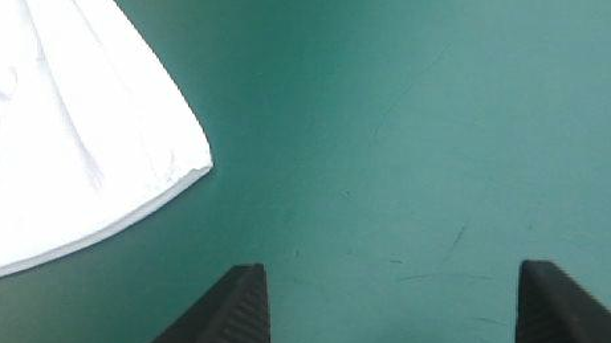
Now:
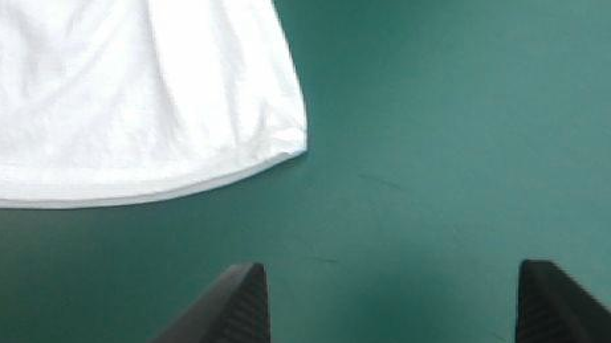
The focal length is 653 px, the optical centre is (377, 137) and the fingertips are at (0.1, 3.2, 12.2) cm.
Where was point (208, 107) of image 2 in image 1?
[126, 155]
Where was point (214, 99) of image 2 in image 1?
[129, 147]
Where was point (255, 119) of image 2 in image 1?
[167, 154]
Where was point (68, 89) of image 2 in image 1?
[6, 173]
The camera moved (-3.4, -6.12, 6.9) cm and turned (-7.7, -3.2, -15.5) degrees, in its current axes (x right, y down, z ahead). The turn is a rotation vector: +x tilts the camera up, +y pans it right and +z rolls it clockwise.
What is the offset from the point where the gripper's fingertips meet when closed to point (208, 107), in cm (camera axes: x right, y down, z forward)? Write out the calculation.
Same point in image 1: (126, 155)
Lens distortion: small
Corrected for the turn = (126, 155) rotated by (7.7, 3.2, 15.5) degrees = (180, 6)
Parallax in y = 6 − 107 = -101 px
Pixels from centre = 6 − 137 = -131 px
Depth = (focal length × move down − pixels from centre × move ahead) ÷ parallax = (653 × (-6.12) − (-131) × 6.9) ÷ (-101) = (-3996.36 − (-903.9)) ÷ (-101) = -3092.46 ÷ (-101) = 30.6 cm
Right of the camera = (x − centre x) × depth ÷ focal length = (208 − 377) × 30.6 ÷ 653 = -7.9 cm
Down from the camera = (y − centre y) × depth ÷ focal length = (107 − 137) × 30.6 ÷ 653 = -1.4 cm
Offset = (right, down, depth) − fingertips = (-7.9, -1.4, 30.6) − (0.1, 3.2, 12.2) = (-8.0, -4.6, 18.4) cm
Would the fingertips close on that exact spot? no
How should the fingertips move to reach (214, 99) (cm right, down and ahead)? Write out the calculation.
Same point in image 1: (129, 147)
Lens distortion: small
Corrected for the turn = (129, 147) rotated by (7.7, 3.2, 15.5) degrees = (185, -1)
Parallax in y = -1 − 99 = -100 px
Pixels from centre = -1 − 137 = -138 px
Depth = (focal length × move down − pixels from centre × move ahead) ÷ parallax = (653 × (-6.12) − (-138) × 6.9) ÷ (-100) = (-3996.36 − (-952.2)) ÷ (-100) = -3044.16 ÷ (-100) = 30.4 cm
Right of the camera = (x − centre x) × depth ÷ focal length = (214 − 377) × 30.4 ÷ 653 = -7.6 cm
Down from the camera = (y − centre y) × depth ÷ focal length = (99 − 137) × 30.4 ÷ 653 = -1.8 cm
Offset = (right, down, depth) − fingertips = (-7.6, -1.8, 30.4) − (0.1, 3.2, 12.2) = (-7.7, -5.0, 18.2) cm
Would the fingertips close on that exact spot? no
